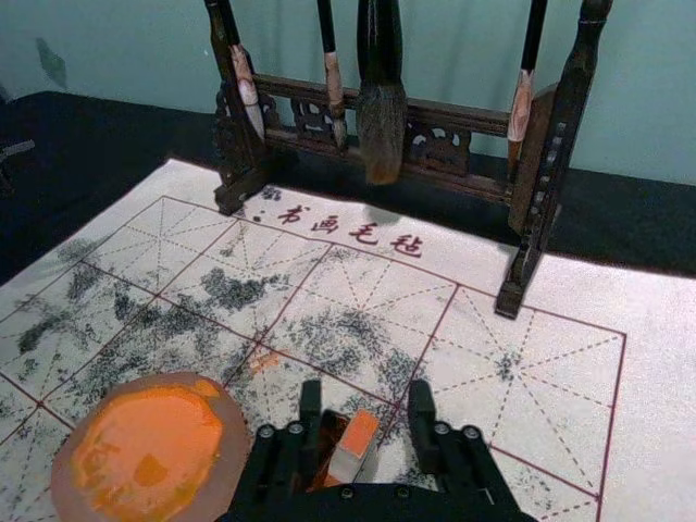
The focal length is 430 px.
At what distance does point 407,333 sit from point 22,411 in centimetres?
24.4

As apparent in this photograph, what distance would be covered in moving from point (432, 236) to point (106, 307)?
0.251 m

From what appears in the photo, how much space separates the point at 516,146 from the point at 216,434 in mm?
219

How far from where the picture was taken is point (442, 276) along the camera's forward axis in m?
0.295

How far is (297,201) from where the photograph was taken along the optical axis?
0.381m

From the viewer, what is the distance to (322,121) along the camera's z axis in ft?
1.038

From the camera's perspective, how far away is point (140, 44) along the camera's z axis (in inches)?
20.52

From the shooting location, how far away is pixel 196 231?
37.2 centimetres

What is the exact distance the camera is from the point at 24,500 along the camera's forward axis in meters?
0.226

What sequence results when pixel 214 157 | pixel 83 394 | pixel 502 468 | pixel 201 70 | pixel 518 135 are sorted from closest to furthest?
1. pixel 502 468
2. pixel 518 135
3. pixel 83 394
4. pixel 214 157
5. pixel 201 70

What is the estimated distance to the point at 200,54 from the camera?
0.486m

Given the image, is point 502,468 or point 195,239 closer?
point 502,468

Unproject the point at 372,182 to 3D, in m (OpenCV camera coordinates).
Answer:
(0.018, -0.053, 0.289)

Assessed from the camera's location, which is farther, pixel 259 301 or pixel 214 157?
pixel 214 157

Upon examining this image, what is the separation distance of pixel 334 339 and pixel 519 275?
0.390ft

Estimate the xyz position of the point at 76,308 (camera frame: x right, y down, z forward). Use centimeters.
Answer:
(-20.5, 3.6, 32.4)

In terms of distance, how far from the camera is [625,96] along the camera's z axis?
313 millimetres

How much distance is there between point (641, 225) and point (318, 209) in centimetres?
24.5

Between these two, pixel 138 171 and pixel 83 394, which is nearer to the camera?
pixel 83 394

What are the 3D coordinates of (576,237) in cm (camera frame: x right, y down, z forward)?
(16.6, -1.7, 30.5)

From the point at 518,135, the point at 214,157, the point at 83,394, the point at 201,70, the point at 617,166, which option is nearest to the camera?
the point at 518,135

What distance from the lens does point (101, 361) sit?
0.932 feet

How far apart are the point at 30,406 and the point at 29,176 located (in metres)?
0.328
